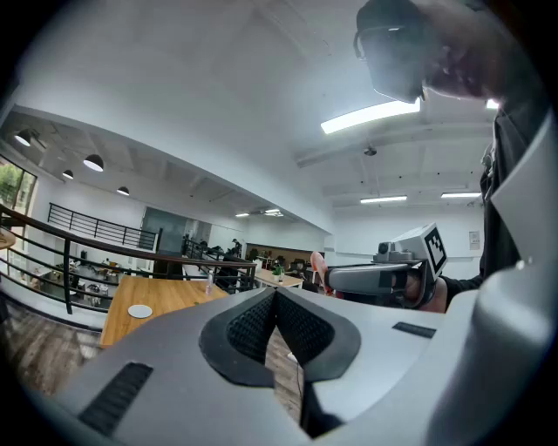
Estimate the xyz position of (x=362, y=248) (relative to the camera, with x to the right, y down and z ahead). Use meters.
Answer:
(2.609, 0.715, 3.657)

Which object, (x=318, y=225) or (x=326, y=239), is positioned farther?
(x=326, y=239)

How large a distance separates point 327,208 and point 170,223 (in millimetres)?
6279

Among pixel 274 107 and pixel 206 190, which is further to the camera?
pixel 206 190

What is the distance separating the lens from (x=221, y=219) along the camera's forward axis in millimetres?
6309

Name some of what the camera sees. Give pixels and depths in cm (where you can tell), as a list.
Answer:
- wooden table [170, 296]: 77.7 cm
- black railing [88, 261]
- small white plate [139, 310]

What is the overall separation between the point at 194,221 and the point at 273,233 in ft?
12.270

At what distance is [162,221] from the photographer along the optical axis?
15.024 feet

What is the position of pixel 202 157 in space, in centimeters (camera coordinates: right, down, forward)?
(-89.4, -81.8, 135.0)

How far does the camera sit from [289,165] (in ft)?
8.586

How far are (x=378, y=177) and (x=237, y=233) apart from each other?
6.258m

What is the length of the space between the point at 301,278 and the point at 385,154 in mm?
3303

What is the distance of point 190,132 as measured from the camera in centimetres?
121.5

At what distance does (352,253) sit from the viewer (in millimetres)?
3814

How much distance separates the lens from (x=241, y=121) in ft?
5.686

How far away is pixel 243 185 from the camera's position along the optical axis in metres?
1.775

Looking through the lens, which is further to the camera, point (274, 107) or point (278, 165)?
point (278, 165)

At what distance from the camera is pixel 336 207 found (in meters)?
4.184
